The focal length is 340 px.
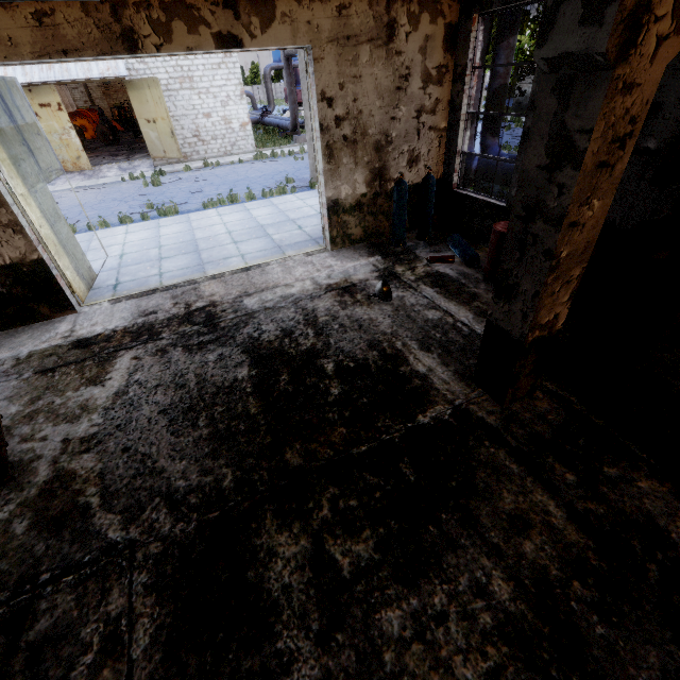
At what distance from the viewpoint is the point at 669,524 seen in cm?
306

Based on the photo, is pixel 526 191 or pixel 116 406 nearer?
pixel 526 191

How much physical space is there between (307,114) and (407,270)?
9.05 metres

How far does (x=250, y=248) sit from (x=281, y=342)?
15.4ft

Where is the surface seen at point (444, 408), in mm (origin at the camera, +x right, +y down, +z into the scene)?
(1318, 863, 4281)

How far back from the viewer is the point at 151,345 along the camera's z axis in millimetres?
5801

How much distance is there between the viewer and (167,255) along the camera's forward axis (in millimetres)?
9266

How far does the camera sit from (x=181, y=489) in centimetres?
366

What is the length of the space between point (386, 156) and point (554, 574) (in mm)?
7913

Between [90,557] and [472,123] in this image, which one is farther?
[472,123]

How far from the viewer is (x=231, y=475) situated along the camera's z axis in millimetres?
3752

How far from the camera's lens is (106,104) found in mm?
58062

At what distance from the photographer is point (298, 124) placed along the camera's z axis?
2319 cm

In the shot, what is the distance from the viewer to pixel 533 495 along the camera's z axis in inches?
132

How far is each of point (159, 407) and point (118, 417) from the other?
53 cm

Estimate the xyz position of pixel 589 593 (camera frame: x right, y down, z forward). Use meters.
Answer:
(1.98, 2.01, 2.70)

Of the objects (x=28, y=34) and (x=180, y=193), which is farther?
(x=180, y=193)

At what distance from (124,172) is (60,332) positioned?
17852 mm

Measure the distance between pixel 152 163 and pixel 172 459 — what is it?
2264 cm

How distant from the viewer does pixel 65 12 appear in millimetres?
4777

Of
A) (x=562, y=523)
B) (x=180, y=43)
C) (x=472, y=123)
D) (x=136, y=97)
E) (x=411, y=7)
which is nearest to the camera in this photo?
(x=562, y=523)

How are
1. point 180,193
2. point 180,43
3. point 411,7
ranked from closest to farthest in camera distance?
1. point 180,43
2. point 411,7
3. point 180,193

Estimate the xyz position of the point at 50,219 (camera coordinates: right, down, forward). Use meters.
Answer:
(-5.73, -2.39, 6.73)
